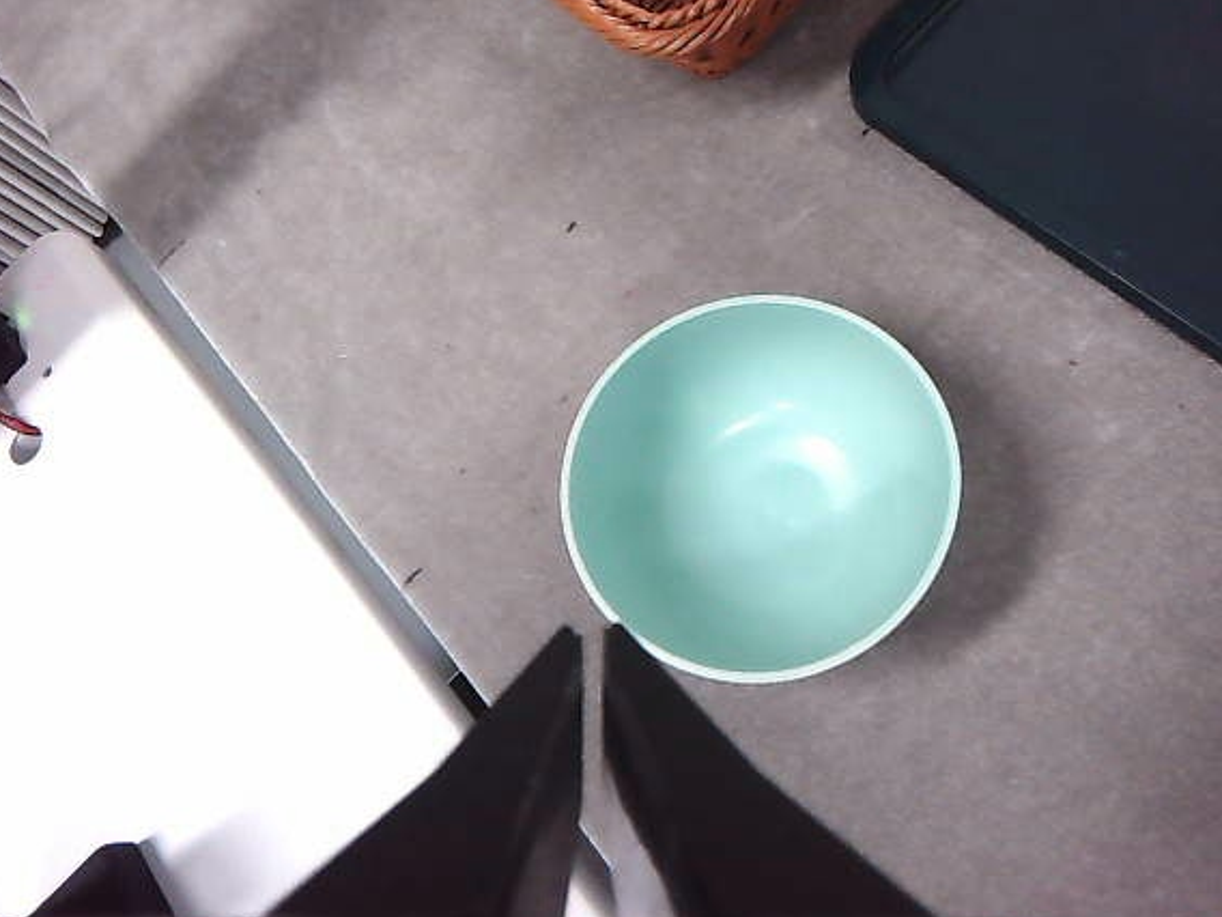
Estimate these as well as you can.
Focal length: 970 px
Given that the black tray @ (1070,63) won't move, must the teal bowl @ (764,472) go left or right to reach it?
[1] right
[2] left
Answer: 1
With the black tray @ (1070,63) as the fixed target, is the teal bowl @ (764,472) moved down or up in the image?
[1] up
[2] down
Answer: 1
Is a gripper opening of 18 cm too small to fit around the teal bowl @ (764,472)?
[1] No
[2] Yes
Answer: 1
